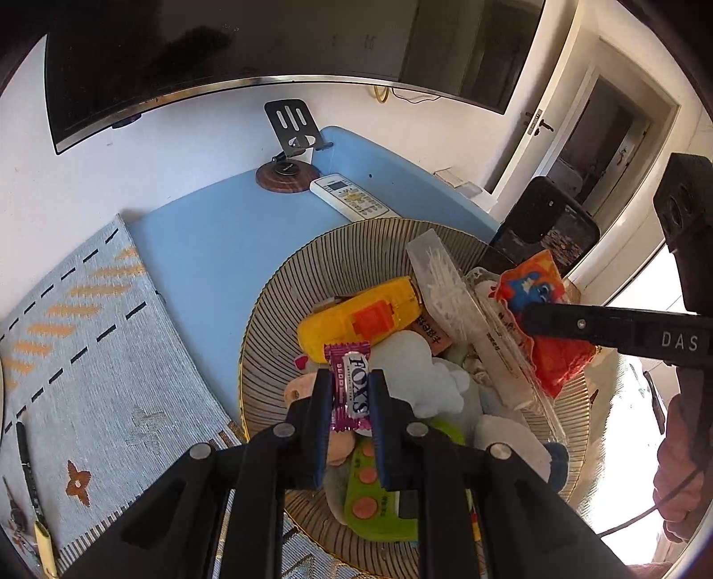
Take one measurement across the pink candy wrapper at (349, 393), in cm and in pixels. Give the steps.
Real span ≈ 3.8 cm
Endpoints: (347, 343), (351, 430)
Apparent span = √((351 - 347)² + (430 - 343)²) = 87 px
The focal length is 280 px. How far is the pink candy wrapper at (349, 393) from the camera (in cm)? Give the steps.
Distance from the camera = focal length × real span / apparent span = 280 × 3.8 / 87 = 12.2 cm
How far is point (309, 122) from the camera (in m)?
0.323
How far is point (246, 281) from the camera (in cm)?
25.0
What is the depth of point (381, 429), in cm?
7.8
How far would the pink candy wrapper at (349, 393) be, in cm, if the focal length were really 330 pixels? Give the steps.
Distance from the camera = focal length × real span / apparent span = 330 × 3.8 / 87 = 14.4 cm
